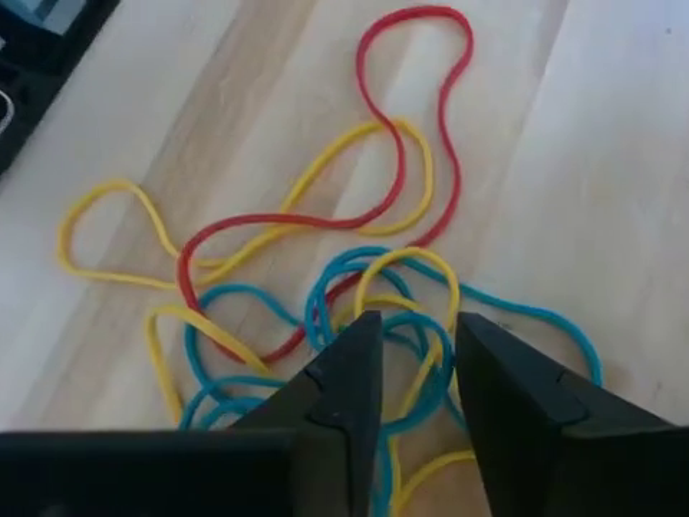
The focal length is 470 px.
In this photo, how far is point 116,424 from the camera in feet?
0.457

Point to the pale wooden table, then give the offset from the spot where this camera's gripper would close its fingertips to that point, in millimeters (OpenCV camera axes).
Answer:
(672, 173), offset (68, -41, 10)

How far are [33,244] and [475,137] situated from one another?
157 mm

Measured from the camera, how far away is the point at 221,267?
0.481 ft

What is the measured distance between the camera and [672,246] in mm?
112

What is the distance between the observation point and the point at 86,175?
18.0 centimetres

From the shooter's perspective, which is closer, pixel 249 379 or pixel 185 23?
pixel 249 379

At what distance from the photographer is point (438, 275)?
12.6cm

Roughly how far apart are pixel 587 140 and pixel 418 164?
1.93 inches

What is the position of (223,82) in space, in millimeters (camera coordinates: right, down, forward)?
(-45, -65, 177)

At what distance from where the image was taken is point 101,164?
180 millimetres

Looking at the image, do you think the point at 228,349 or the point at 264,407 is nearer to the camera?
the point at 264,407

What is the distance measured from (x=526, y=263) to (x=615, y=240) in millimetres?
24

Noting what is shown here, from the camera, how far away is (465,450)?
4.30 inches

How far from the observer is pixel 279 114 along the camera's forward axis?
164 mm

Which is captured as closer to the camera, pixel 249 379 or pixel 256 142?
pixel 249 379

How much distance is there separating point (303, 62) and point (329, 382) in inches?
5.25

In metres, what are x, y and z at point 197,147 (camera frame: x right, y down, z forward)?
(-0.051, -0.039, 0.169)
